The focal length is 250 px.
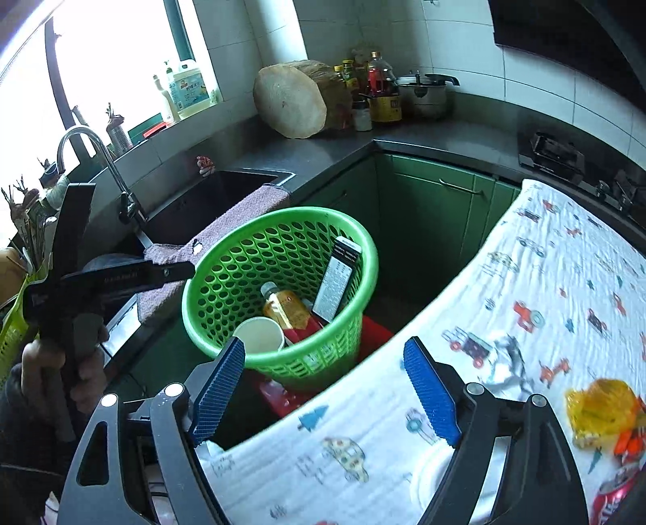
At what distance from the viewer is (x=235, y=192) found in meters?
0.75

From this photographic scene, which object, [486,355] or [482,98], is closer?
[486,355]

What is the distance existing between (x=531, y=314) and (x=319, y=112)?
2.446ft

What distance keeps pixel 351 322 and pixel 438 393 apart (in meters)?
0.17

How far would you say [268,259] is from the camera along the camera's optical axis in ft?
1.47

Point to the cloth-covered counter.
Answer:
[545,282]

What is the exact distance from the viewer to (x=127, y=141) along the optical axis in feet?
1.85

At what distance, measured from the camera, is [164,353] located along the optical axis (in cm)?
38.4

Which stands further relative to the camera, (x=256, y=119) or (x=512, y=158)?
(x=256, y=119)

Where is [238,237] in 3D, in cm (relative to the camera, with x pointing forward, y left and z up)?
(39.9, 14.1, 6.3)

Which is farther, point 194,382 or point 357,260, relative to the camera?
point 357,260

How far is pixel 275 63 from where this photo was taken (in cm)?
72.0

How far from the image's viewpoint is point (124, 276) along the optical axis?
0.459ft

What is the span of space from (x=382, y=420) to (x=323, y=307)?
21.4 cm

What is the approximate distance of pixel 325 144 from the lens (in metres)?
0.70

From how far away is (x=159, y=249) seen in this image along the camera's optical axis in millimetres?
472

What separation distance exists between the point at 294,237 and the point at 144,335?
0.32 m

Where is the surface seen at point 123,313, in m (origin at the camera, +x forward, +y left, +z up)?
(0.357, 0.376, -0.073)
